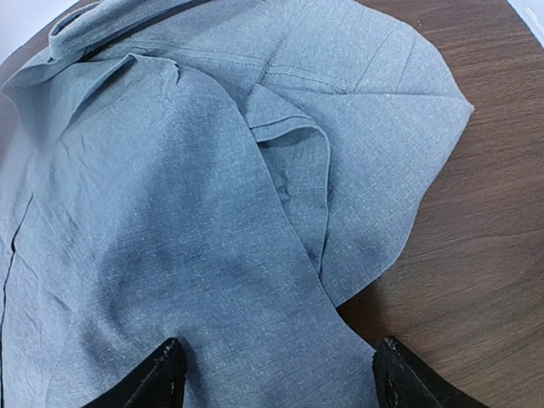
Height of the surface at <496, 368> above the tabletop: 0cm
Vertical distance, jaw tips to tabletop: 5cm
